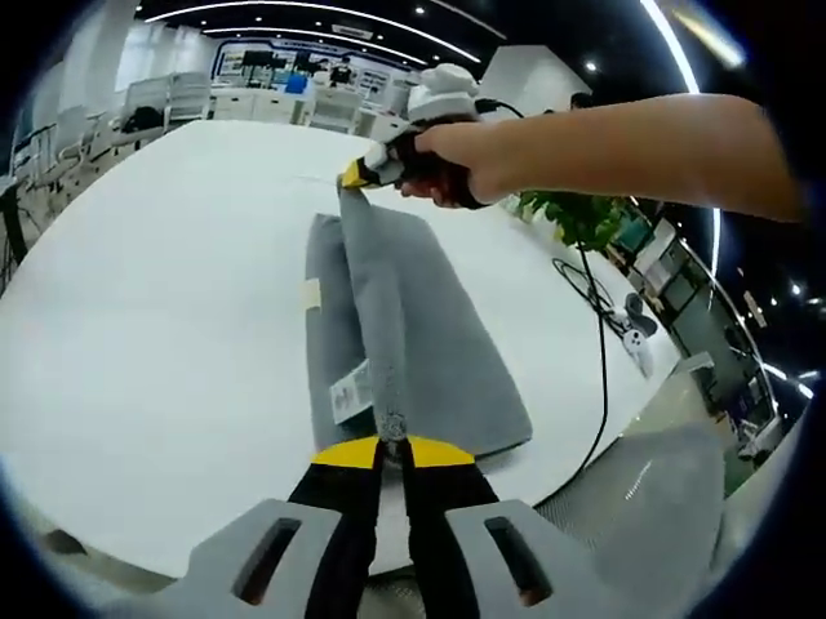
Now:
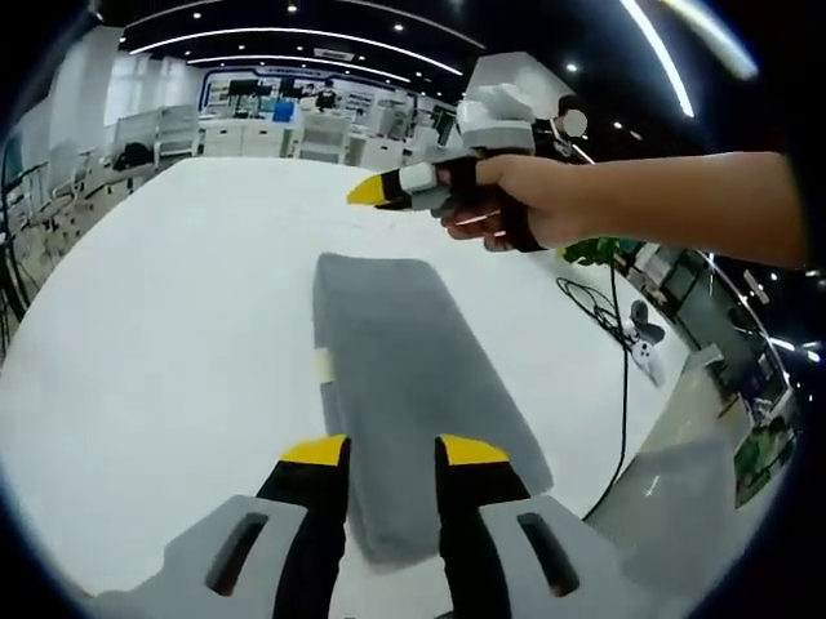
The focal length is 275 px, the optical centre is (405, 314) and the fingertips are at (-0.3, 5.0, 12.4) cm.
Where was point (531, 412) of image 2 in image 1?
[515, 370]
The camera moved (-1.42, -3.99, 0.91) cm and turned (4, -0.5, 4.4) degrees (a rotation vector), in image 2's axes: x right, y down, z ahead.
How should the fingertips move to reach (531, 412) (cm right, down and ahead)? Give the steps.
In image 1: (515, 370)
Lens distortion: too large to triangulate
Depth ≈ 28.7 cm
Right of the camera ≈ 14.9 cm
Down from the camera ≈ 11.5 cm
Offset = (right, down, depth) − fingertips = (14.9, 11.5, 28.7) − (-0.3, 5.0, 12.4) = (15.2, 6.5, 16.3) cm
Would closing now pinch that exact spot? no
